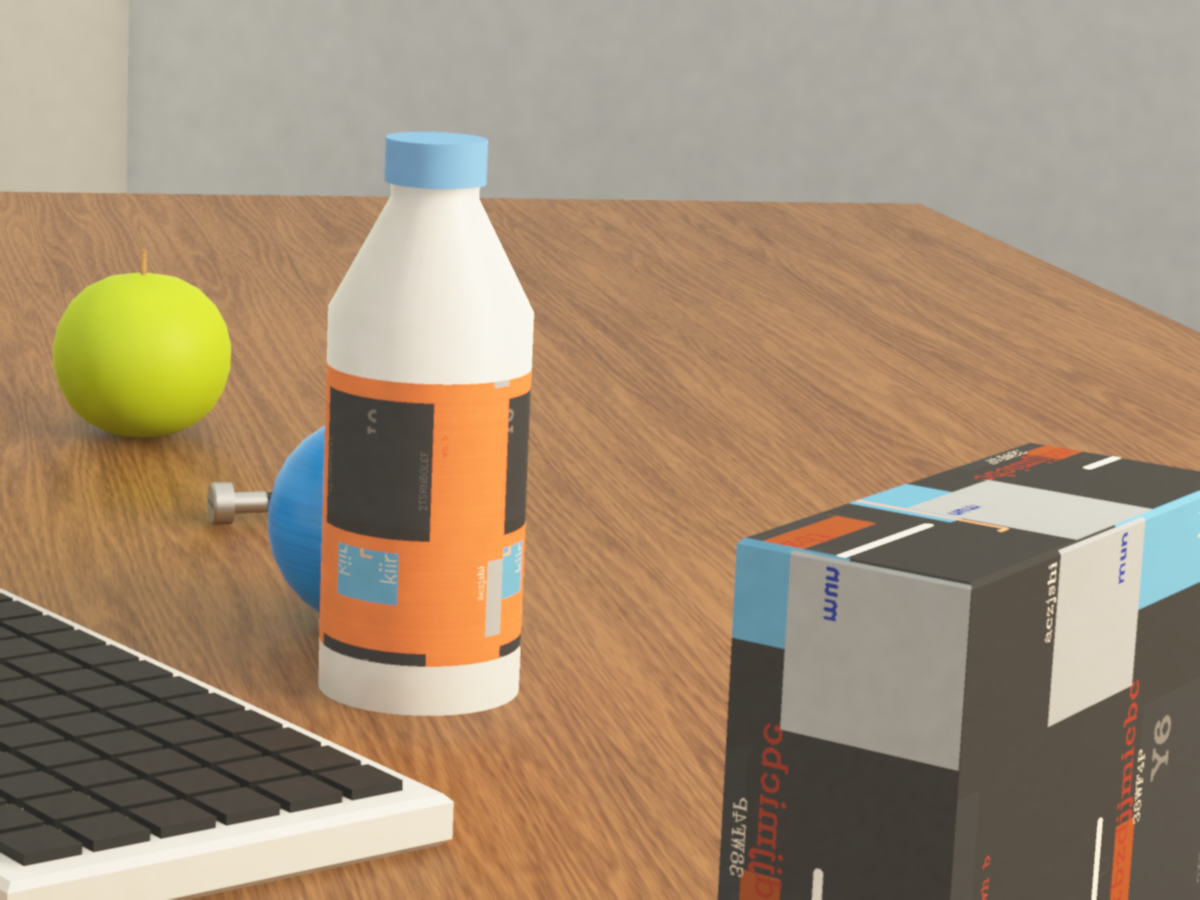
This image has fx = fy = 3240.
For the bottle and the bolt, which is farther from the camera?
Answer: The bolt
Could you tell me the width of the bottle (m)?
Answer: Approximately 0.060 m
How big is the bottle along its longest side (m)?
Answer: Approximately 0.172 m
